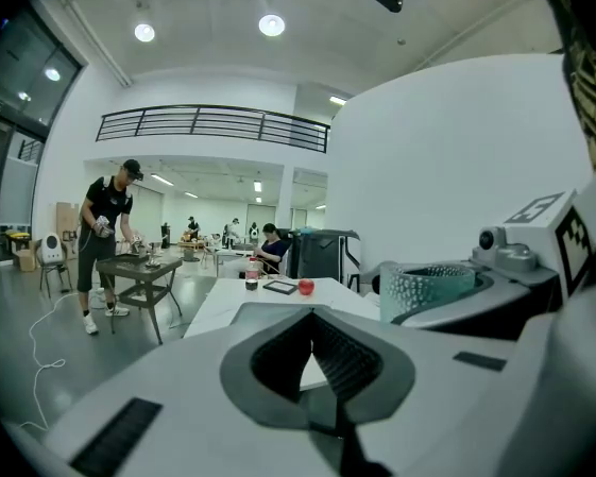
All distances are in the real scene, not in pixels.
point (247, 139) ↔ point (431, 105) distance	3.09 m.
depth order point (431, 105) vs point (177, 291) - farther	Point (177, 291).
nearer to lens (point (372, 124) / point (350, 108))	Point (372, 124).
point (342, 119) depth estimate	2.64 m.
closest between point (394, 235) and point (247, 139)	Point (394, 235).
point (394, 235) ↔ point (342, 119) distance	2.65 m.
